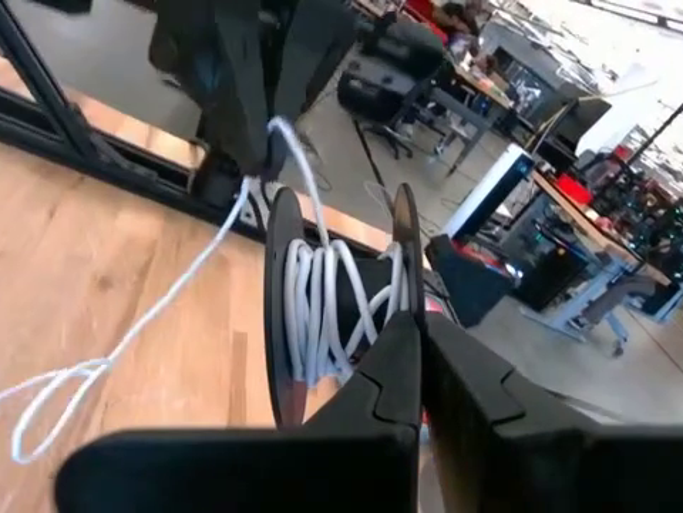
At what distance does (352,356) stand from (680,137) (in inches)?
181.83

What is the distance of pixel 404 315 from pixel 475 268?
7.685ft

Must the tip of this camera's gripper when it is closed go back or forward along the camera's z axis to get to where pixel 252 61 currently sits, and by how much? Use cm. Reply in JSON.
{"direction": "forward", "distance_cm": 6.3}

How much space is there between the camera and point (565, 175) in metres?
3.569

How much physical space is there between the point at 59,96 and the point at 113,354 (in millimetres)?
286

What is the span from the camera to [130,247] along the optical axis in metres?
0.471

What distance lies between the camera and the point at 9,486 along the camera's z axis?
0.894ft

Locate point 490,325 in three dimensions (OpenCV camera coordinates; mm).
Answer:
(948, 437, 2838)

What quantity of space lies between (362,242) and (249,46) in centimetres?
57.4

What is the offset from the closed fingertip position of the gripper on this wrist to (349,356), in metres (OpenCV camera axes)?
(-0.016, 0.009, 0.012)

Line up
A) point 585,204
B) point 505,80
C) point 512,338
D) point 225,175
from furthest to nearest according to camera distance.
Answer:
point 505,80 > point 585,204 > point 512,338 > point 225,175

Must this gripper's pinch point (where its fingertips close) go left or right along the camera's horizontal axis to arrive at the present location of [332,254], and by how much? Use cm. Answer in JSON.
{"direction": "left", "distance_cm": 2.0}

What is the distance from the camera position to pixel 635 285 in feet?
10.841

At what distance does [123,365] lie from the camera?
0.368 metres

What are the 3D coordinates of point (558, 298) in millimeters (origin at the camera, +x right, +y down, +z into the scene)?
(1729, 333, 3507)

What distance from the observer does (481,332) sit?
2698 mm

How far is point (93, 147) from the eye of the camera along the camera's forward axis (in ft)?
1.689

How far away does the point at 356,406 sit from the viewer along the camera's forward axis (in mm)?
61

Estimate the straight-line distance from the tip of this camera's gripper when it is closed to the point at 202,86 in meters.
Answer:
0.135

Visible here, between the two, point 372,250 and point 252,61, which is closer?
point 252,61

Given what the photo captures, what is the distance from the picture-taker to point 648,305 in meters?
3.436

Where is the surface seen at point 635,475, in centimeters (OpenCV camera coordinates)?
(2.1, 1.6, 3.2)

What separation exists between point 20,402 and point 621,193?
400.5 cm

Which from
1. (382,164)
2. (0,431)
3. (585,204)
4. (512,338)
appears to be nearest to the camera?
(0,431)

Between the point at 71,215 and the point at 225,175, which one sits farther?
the point at 225,175

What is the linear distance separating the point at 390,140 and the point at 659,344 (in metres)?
3.597

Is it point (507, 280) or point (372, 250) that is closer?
point (372, 250)
